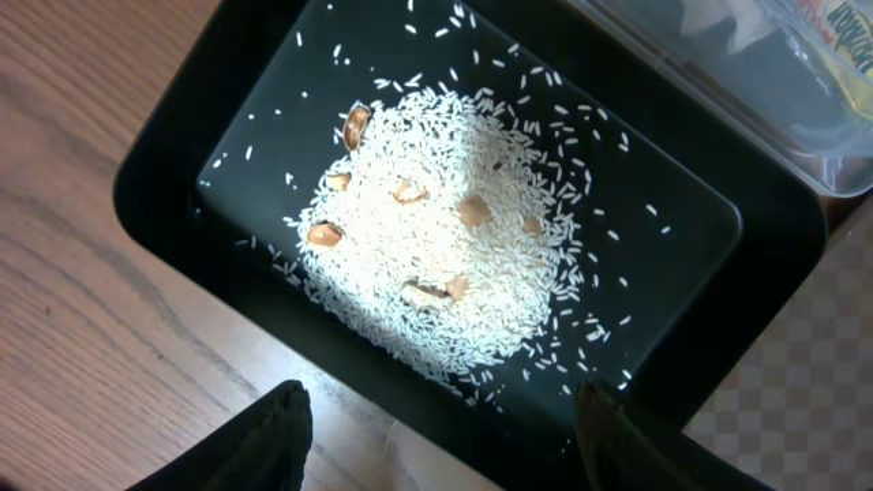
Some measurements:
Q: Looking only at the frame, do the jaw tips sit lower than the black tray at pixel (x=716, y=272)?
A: Yes.
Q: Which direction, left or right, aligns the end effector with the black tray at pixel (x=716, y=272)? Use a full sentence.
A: The side of the gripper that the black tray at pixel (x=716, y=272) is on is the right.
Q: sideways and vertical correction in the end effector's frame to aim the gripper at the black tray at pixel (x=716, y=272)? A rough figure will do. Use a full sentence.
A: To line the gripper up with the black tray at pixel (x=716, y=272) in its own frame, it should move 15 centimetres right and 4 centimetres down.
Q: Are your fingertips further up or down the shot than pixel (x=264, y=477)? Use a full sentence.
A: The fingertips are further up in the shot.
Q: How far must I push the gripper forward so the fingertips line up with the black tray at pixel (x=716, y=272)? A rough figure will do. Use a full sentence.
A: The axial distance from the jaws to the black tray at pixel (x=716, y=272) is 13 centimetres.
